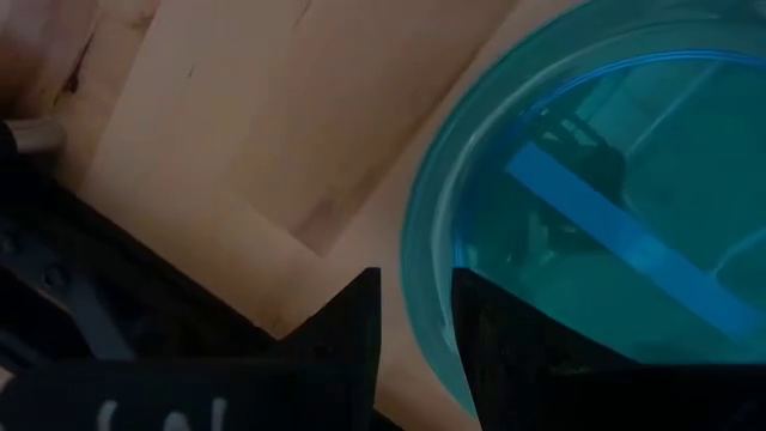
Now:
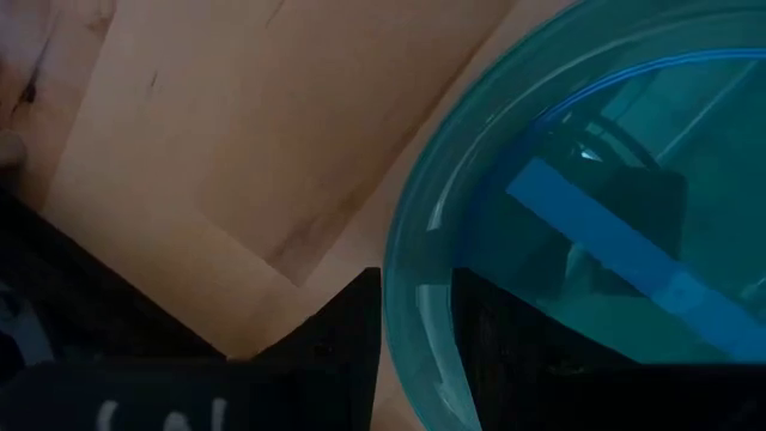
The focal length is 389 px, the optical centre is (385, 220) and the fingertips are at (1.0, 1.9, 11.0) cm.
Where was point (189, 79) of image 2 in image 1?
[224, 73]
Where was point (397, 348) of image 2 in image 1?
[412, 308]
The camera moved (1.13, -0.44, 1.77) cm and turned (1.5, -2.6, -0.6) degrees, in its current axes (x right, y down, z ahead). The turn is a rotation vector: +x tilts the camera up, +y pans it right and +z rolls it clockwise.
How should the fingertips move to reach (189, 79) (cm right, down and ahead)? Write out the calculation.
In image 1: (224, 73)
Lens distortion: small
With the camera's turn undone = (224, 73) rotated by (-1.5, 2.6, 0.6) degrees = (247, 85)
Parallax in x = 247 - 189 = 58 px
Pixels from centre = 247 - 385 = -138 px
Depth = (focal length · move right - pixels from centre · move ahead) / parallax = (389 · 1.13 - (-138) · 1.77) / 58 = (439.57 - (-244.26)) / 58 = 683.83 / 58 = 11.8 cm
Right of the camera = (x - centre x) · depth / focal length = (189 - 385) · 11.8 / 389 = -5.9 cm
Down from the camera = (y - centre y) · depth / focal length = (79 - 220) · 11.8 / 389 = -4.3 cm
Offset = (right, down, depth) - fingertips = (-5.9, -4.3, 11.8) - (1.0, 1.9, 11.0) = (-6.9, -6.2, 0.8) cm
Between the fingers? no
